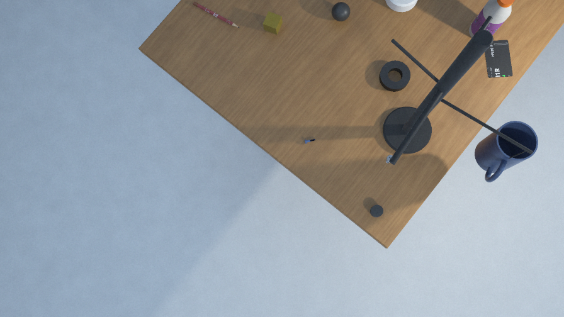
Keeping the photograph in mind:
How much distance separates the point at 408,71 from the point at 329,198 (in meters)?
0.332

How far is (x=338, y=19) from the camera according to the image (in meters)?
1.132

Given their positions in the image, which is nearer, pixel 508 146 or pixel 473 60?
pixel 473 60

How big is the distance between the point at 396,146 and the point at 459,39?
0.291 m

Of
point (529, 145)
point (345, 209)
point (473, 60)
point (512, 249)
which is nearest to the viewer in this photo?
point (473, 60)

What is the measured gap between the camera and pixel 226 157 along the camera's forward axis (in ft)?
5.783

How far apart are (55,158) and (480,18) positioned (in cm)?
147.5

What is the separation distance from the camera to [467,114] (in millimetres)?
827

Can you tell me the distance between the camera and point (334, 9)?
1123mm

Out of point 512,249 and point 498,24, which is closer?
point 498,24

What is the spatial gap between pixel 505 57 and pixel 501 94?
0.285 ft

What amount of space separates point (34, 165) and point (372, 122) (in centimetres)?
130.0

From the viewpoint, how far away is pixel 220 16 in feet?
3.835

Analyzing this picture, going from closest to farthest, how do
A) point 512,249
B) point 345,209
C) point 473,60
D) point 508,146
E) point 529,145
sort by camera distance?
1. point 473,60
2. point 529,145
3. point 508,146
4. point 345,209
5. point 512,249

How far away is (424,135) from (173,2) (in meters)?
1.194

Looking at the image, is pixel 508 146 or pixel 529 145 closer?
pixel 529 145

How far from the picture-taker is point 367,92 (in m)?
1.124

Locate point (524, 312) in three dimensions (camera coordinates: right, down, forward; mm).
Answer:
(787, 499, 1616)

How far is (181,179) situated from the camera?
5.772 feet

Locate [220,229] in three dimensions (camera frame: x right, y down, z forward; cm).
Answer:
(-21.2, 24.5, 172.2)

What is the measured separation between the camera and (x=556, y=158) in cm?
169.2

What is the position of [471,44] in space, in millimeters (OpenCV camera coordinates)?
(234, -141, 615)

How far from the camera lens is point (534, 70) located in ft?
5.732
